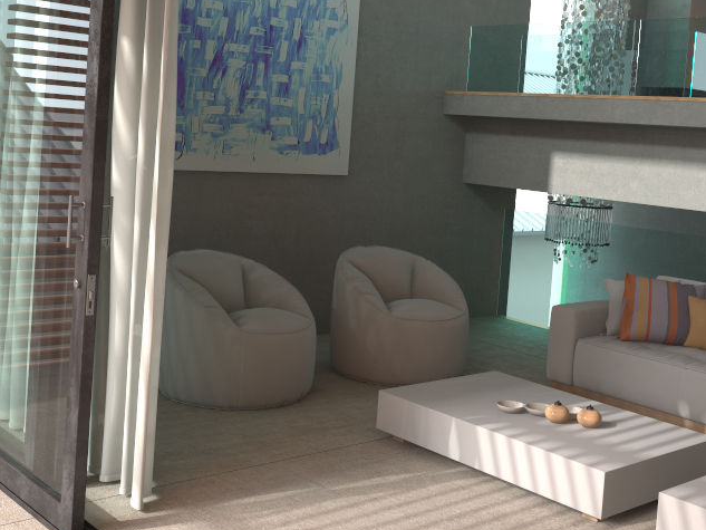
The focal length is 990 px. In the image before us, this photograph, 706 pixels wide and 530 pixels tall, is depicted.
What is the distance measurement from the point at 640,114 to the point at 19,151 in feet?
13.9

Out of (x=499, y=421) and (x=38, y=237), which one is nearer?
(x=38, y=237)

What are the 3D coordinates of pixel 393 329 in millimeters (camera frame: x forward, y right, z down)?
(6209, 254, 399)

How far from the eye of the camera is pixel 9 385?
433cm

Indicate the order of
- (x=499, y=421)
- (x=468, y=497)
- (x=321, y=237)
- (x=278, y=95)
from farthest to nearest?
(x=321, y=237)
(x=278, y=95)
(x=499, y=421)
(x=468, y=497)

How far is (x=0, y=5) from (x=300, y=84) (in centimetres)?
305

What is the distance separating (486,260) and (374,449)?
402cm

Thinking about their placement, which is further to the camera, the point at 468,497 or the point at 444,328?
the point at 444,328

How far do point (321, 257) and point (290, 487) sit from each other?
10.8 feet

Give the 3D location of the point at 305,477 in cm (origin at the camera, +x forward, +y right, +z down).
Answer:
(462, -21, 96)

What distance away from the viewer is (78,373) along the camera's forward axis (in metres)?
3.77

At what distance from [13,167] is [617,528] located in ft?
9.73

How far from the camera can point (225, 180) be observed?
6.95 m

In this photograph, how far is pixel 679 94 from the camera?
6.67 metres

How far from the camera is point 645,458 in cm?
433

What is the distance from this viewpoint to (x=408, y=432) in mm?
5044

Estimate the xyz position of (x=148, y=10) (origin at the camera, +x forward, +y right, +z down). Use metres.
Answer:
(3.98, -0.82, -1.03)

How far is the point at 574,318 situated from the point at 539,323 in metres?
2.43

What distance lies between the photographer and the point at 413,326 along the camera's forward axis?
6.21 meters

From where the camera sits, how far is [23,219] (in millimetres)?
4196

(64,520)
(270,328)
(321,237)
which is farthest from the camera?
(321,237)

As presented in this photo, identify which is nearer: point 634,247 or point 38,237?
point 38,237

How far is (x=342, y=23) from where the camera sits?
7.35 meters
